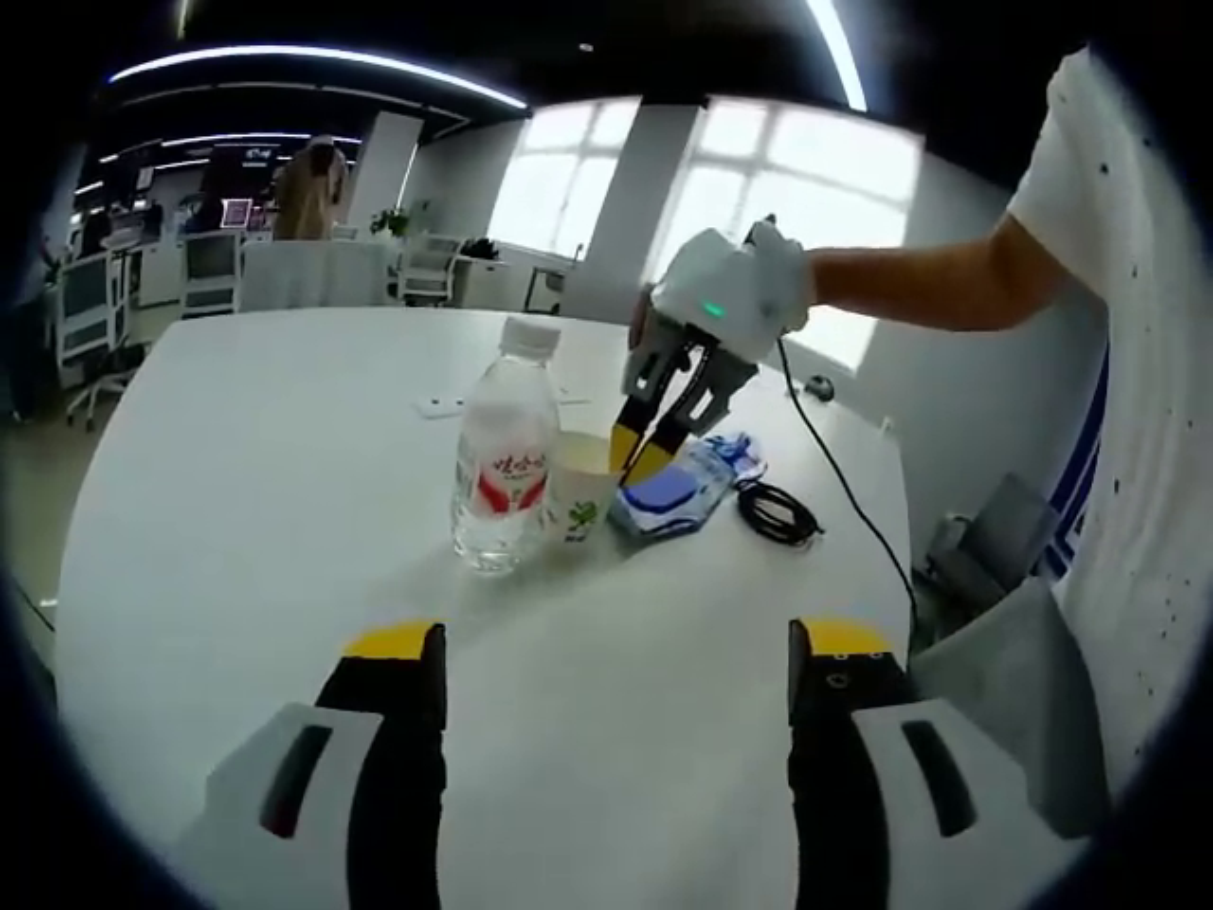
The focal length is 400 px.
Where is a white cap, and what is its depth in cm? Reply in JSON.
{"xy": [533, 340], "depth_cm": 20.3}
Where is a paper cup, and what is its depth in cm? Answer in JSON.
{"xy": [582, 482], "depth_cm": 28.0}
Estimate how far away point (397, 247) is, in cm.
254.1
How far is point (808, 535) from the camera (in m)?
0.438
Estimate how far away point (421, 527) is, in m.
0.283
